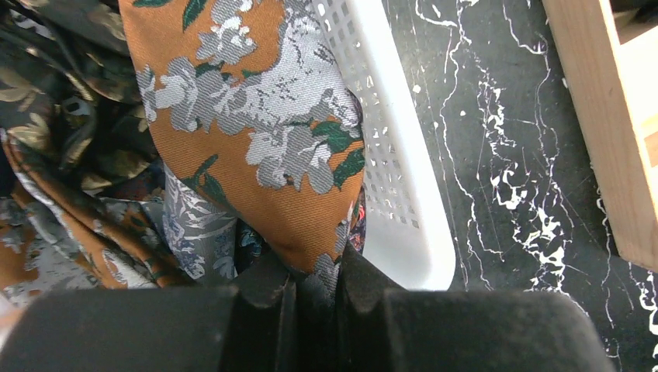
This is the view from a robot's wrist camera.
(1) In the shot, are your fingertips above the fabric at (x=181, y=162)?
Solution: No.
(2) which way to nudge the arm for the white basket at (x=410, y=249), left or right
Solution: Right.
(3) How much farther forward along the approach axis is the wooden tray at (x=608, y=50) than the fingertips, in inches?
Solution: 6.5 inches.
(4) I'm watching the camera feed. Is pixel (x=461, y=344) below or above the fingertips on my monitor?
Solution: Below.
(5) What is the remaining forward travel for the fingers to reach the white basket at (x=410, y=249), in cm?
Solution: 3.2 centimetres.
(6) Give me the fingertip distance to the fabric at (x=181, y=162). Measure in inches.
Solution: 3.0 inches.
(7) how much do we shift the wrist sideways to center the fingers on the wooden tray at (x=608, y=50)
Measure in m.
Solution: Right by 0.223 metres.
